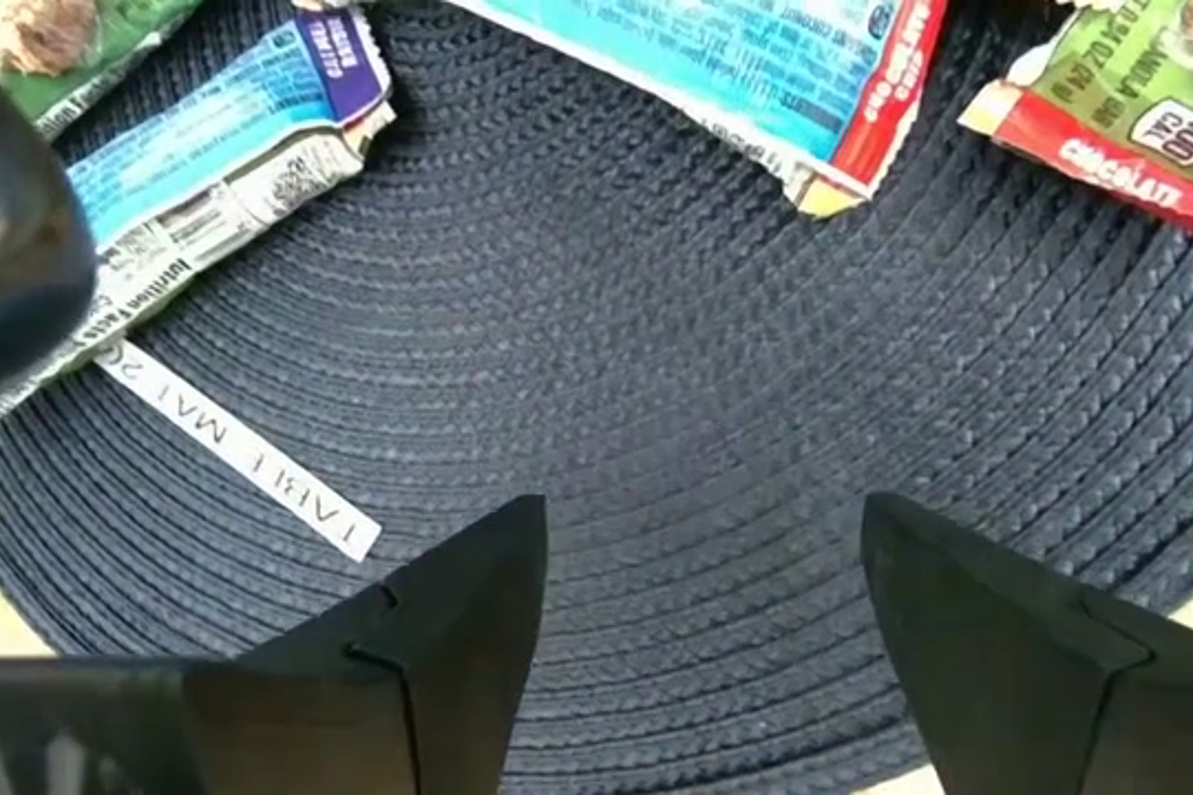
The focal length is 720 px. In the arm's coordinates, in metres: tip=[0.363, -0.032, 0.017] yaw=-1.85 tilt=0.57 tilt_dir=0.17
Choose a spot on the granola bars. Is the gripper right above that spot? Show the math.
Granola bars: pixel (783, 65)
Spot straight below the gripper: (732, 527)
Offset right in the image ≈ 0.014 m
Offset up in the image ≈ 0.079 m
Image right, in the arm's axes = (cos(yaw), sin(yaw)) = (cos(-1.85), sin(-1.85)) = (-0.276, -0.961)
Image up, in the arm's axes = (-sin(yaw), cos(yaw)) = (0.961, -0.276)
Move = offset right * image right + offset up * image up = 0.014 * (-0.276, -0.961) + 0.079 * (0.961, -0.276) = (0.072, -0.035) m
Goal = tip + move = (0.363, -0.032) + (0.072, -0.035) = (0.435, -0.067) m
Distance to move = sqrt(0.072^2 + (-0.035)^2) = 0.080 m
Lined up (within 0.02 m)? 0.080 >= 0.02, so no
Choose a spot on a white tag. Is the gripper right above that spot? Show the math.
White tag: pixel (241, 451)
Spot straight below the gripper: (732, 527)
Offset right in the image ≈ -0.109 m
Offset up in the image ≈ 0.017 m
Image right, in the arm's axes = (cos(yaw), sin(yaw)) = (cos(-1.85), sin(-1.85)) = (-0.276, -0.961)
Image up, in the arm's axes = (-sin(yaw), cos(yaw)) = (0.961, -0.276)
Move = offset right * image right + offset up * image up = -0.109 * (-0.276, -0.961) + 0.017 * (0.961, -0.276) = (0.046, 0.100) m
Goal = tip + move = (0.363, -0.032) + (0.046, 0.100) = (0.409, 0.068) m
Distance to move = sqrt(0.046^2 + 0.100^2) = 0.110 m
Lined up (within 0.02 m)? 0.110 >= 0.02, so no
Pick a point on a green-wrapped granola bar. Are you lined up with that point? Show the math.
Green-wrapped granola bar: pixel (1136, 100)
Spot straight below the gripper: (732, 527)
Offset right in the image ≈ 0.070 m
Offset up in the image ≈ 0.069 m
Image right, in the arm's axes = (cos(yaw), sin(yaw)) = (cos(-1.85), sin(-1.85)) = (-0.276, -0.961)
Image up, in the arm's axes = (-sin(yaw), cos(yaw)) = (0.961, -0.276)
Move = offset right * image right + offset up * image up = 0.070 * (-0.276, -0.961) + 0.069 * (0.961, -0.276) = (0.047, -0.086) m
Goal = tip + move = (0.363, -0.032) + (0.047, -0.086) = (0.410, -0.118) m
Distance to move = sqrt(0.047^2 + (-0.086)^2) = 0.098 m
Lined up (within 0.02 m)? 0.098 >= 0.02, so no
